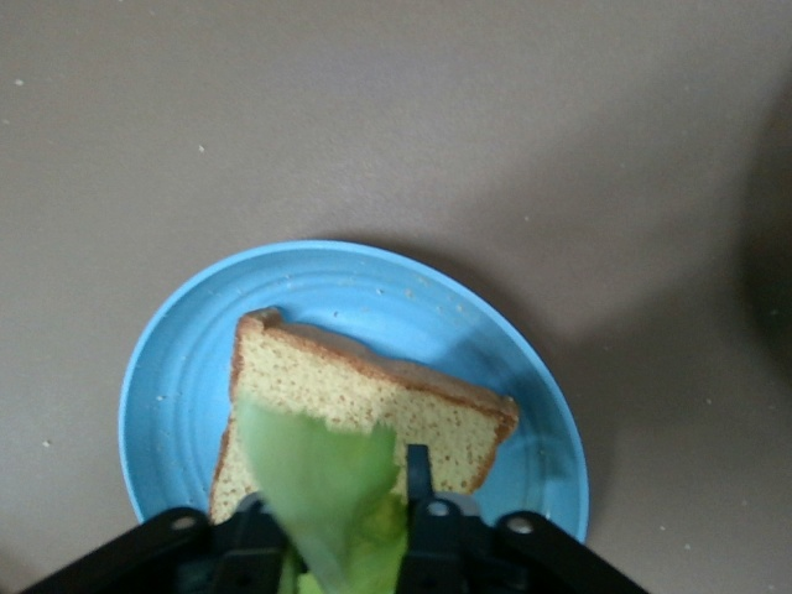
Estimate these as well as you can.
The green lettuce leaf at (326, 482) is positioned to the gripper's left.
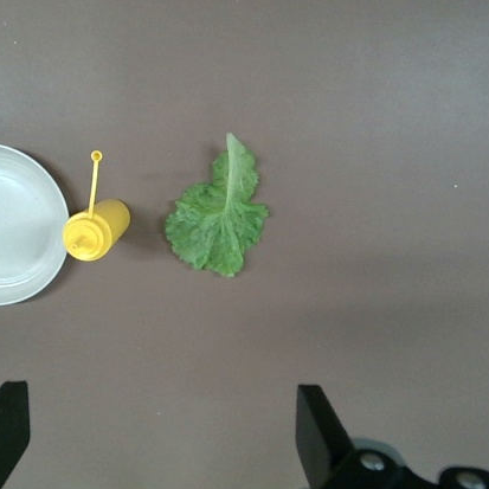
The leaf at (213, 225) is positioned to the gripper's right.
